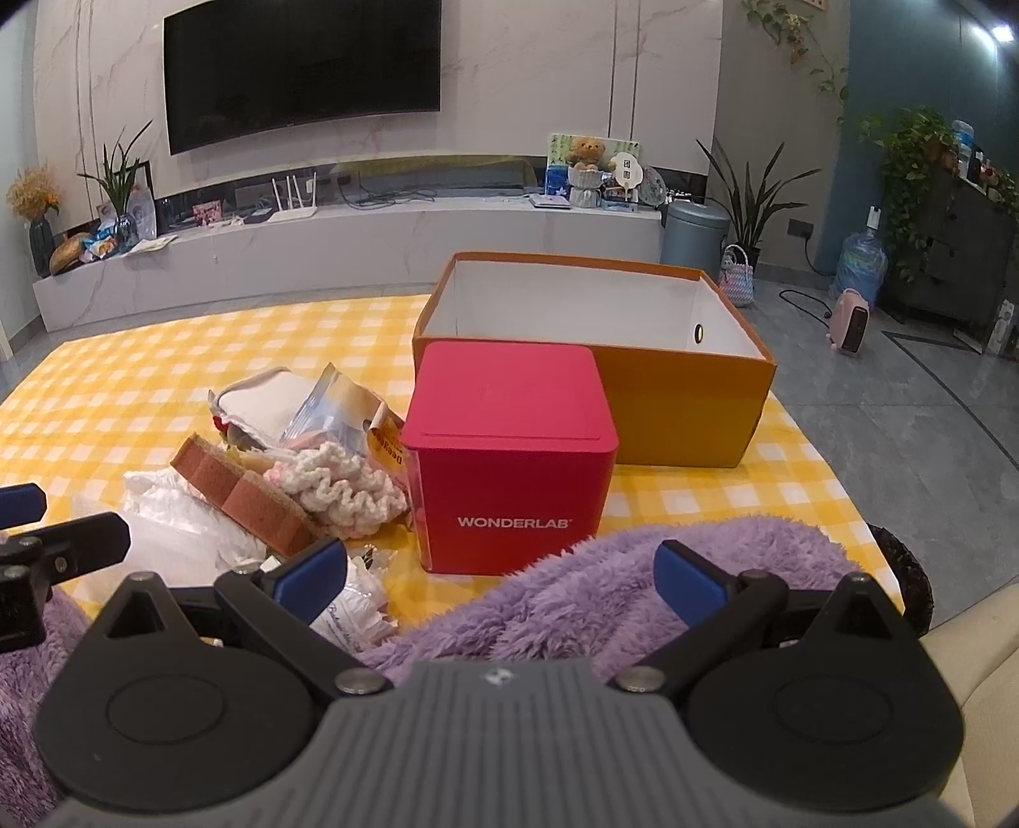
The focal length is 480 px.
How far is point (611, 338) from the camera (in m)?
0.54
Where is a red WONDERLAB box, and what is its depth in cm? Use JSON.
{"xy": [511, 441], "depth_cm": 24.4}
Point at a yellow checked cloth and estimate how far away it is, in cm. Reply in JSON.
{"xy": [107, 406], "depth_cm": 44.4}
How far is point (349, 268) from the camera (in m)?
1.71
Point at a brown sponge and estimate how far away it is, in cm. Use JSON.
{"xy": [242, 495], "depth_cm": 25.8}
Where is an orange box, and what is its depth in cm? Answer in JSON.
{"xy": [684, 369], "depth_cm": 33.5}
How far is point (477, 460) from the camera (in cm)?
24.2
